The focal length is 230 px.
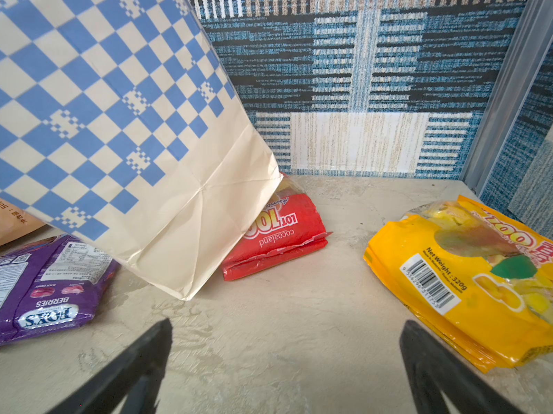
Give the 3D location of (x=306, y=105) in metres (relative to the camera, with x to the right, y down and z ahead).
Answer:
(0.058, -0.182, 0.442)

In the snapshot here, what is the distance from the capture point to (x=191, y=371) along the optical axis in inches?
7.77

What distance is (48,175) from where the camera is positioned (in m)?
0.148

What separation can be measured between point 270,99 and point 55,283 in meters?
0.395

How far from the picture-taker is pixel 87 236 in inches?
6.64

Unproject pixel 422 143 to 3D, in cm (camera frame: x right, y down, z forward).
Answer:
(28.1, -11.5, 43.6)

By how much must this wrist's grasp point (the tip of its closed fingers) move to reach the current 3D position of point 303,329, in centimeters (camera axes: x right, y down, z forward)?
(2.3, 5.8, 12.4)

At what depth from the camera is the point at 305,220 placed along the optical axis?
279mm

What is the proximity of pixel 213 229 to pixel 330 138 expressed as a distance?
33.1 centimetres

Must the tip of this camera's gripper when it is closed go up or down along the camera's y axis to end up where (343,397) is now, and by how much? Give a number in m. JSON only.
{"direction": "down", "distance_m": 0.085}

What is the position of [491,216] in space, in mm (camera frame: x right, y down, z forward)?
(244, 10, 253)

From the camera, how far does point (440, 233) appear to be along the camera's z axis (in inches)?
8.72

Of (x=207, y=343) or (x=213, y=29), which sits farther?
(x=213, y=29)

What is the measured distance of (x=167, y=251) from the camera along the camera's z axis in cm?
20.4

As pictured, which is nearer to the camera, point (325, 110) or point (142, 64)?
point (142, 64)

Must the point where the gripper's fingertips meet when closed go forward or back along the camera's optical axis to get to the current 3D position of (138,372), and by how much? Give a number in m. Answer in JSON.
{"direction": "back", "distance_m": 0.017}

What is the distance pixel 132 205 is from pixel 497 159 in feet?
1.794

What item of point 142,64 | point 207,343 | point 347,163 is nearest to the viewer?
point 142,64

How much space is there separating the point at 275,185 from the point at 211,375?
0.566ft

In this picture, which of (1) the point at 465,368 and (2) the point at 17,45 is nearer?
(1) the point at 465,368

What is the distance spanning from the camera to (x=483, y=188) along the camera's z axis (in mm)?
424

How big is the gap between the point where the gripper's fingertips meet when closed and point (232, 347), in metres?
0.139

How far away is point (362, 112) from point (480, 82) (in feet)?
0.619

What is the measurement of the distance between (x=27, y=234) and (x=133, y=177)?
0.322 metres

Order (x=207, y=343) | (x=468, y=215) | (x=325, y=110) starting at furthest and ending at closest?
(x=325, y=110), (x=468, y=215), (x=207, y=343)

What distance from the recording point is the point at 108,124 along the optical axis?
157 millimetres

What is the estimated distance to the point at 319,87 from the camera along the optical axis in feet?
1.391
